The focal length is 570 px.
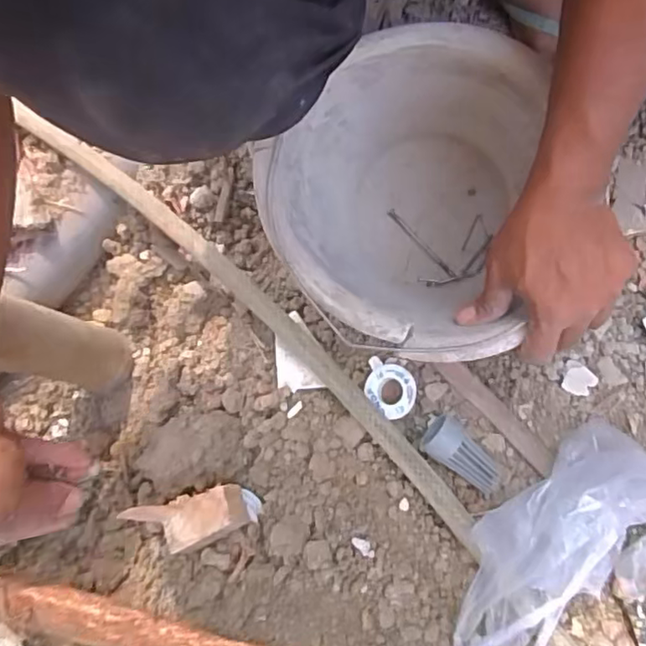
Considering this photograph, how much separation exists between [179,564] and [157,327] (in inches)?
9.59

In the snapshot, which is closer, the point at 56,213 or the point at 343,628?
the point at 343,628

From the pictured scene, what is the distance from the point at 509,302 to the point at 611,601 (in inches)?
11.13

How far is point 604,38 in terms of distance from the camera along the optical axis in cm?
29.2

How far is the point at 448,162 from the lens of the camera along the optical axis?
571mm

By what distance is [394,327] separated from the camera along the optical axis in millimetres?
425

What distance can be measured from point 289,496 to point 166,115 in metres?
0.44

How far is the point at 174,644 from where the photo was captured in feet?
1.61

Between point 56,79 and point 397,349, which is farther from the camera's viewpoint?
point 397,349

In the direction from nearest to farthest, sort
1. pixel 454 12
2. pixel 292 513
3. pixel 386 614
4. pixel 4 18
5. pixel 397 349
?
pixel 4 18, pixel 397 349, pixel 386 614, pixel 292 513, pixel 454 12

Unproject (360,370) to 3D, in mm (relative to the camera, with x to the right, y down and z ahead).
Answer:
(46, 44, 603)

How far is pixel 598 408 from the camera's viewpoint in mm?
534

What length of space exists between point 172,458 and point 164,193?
273 millimetres

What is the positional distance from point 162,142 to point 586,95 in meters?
0.25

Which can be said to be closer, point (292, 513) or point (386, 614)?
point (386, 614)

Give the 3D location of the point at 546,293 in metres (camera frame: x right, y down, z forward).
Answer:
(0.157, -0.021, 0.374)

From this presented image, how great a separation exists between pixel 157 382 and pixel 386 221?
301mm

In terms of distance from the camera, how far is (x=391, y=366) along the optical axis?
22.46 inches

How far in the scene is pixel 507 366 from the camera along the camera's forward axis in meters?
0.56

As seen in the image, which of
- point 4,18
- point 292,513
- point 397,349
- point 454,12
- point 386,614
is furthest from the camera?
point 454,12

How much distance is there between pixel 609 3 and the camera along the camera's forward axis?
11.09 inches

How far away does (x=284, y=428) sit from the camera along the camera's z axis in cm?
59.1

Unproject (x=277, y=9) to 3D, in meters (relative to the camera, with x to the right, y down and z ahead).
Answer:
(-0.015, -0.111, 0.192)
